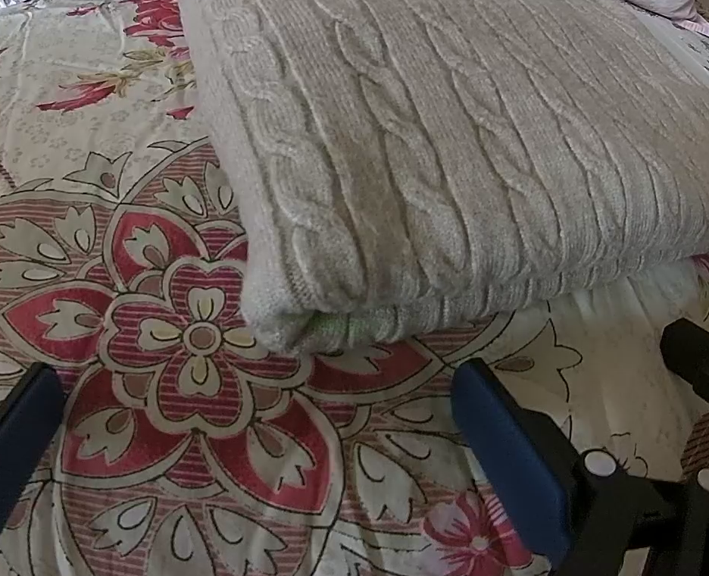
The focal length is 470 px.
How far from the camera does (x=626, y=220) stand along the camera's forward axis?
0.374 ft

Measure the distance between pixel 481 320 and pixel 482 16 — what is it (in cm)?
9.9

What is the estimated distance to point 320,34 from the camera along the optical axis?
0.362 ft

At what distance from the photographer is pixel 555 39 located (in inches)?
5.60

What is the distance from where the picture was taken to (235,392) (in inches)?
4.32

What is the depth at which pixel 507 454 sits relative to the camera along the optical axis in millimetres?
89

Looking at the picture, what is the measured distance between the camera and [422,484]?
0.345ft

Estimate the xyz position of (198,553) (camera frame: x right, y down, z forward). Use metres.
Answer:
(-0.031, 0.060, 0.088)

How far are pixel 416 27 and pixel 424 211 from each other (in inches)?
2.36

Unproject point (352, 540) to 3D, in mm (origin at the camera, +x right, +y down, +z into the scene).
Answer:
(2, 58, 96)

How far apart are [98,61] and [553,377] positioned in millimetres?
228

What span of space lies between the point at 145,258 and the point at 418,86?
91 mm

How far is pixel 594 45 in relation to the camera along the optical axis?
0.154 meters

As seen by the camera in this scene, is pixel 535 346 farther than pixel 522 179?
Yes

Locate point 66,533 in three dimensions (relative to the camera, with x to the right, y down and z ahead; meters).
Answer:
(-0.062, 0.060, 0.082)

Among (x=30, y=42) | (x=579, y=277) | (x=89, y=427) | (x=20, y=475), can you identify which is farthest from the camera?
(x=30, y=42)

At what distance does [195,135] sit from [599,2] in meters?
0.236

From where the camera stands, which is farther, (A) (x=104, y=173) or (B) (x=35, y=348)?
(A) (x=104, y=173)

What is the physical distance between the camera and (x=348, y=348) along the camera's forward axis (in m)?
0.116

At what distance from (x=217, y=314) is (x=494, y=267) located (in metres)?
0.072

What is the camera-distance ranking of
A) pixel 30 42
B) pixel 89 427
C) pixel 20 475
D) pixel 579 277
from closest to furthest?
pixel 20 475
pixel 89 427
pixel 579 277
pixel 30 42

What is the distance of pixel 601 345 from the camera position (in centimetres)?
13.7
